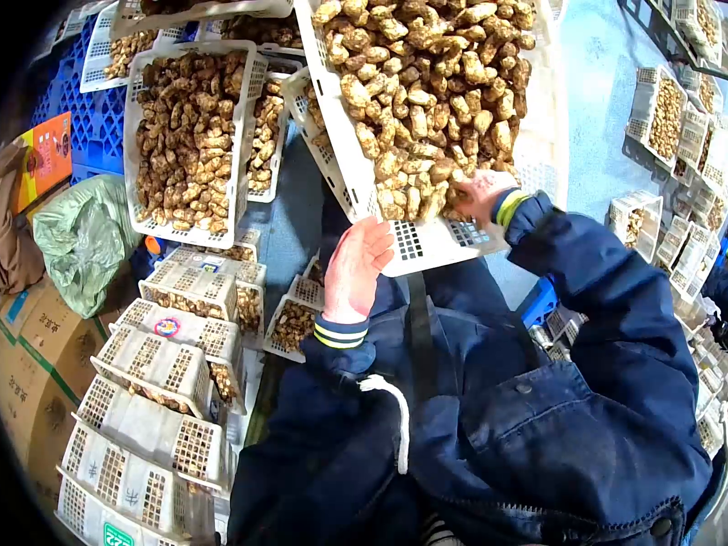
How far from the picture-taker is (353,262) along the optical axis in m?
0.340

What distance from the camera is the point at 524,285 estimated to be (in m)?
1.350

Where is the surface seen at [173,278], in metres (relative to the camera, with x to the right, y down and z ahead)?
(-0.622, 0.016, 0.754)

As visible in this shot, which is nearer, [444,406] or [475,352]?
[444,406]

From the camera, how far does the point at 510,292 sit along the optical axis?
1386 millimetres

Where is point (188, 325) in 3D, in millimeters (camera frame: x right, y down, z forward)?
(-521, 150, 697)

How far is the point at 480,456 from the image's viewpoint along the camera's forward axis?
16.0 centimetres

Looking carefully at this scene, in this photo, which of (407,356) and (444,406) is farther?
(407,356)

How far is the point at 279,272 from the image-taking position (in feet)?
3.966

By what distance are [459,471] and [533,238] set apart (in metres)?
0.299

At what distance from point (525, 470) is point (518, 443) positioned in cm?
2.4

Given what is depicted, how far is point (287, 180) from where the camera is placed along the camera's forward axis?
1034 millimetres

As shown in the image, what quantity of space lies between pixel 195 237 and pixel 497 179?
0.672 metres

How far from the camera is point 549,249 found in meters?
0.291

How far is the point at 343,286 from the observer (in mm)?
337

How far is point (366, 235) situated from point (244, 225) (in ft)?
2.979

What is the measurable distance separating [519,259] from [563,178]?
0.168 meters

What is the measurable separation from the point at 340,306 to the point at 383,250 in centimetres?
10.6

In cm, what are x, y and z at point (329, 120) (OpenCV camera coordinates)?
(-5.2, -20.4, 33.5)

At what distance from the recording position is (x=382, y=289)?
59.1 centimetres
